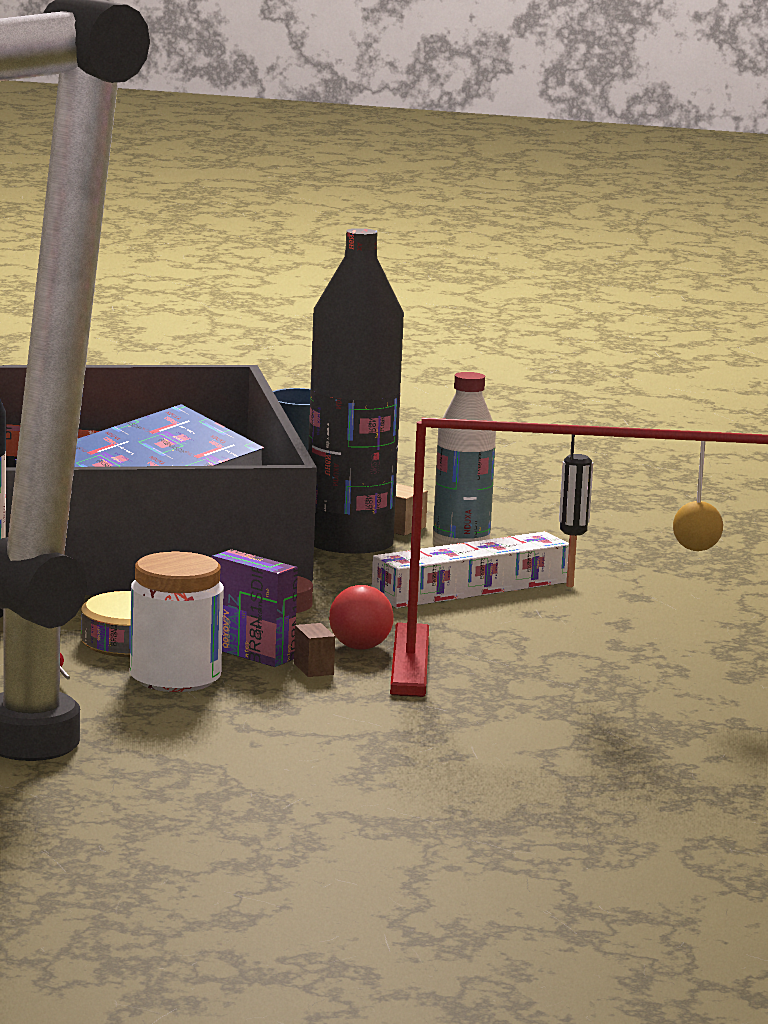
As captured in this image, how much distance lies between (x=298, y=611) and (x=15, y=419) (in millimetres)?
512

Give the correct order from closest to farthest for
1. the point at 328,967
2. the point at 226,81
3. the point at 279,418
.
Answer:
the point at 328,967 < the point at 279,418 < the point at 226,81

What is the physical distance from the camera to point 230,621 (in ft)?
7.979

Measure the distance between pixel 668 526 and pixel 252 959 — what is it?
1115mm

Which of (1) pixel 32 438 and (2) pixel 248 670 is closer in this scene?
(1) pixel 32 438

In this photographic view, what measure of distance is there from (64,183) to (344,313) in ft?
2.020

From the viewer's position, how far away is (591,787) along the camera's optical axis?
2.180 metres

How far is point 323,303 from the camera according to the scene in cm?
269.3

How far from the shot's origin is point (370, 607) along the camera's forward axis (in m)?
2.438

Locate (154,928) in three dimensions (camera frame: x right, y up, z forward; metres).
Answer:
(-0.156, -0.283, 1.902)

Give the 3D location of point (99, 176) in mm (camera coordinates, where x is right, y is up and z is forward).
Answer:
(-214, 252, 2101)

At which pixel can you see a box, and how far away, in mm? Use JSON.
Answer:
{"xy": [473, 568], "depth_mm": 2614}

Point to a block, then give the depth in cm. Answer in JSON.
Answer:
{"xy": [314, 649], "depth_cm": 238.8}

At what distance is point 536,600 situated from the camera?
262.1cm

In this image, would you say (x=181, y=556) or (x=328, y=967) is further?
(x=181, y=556)

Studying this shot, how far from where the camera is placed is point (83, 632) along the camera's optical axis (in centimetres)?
243.8

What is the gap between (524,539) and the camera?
2.674m

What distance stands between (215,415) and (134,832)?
963 millimetres

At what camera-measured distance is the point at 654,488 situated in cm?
300.7
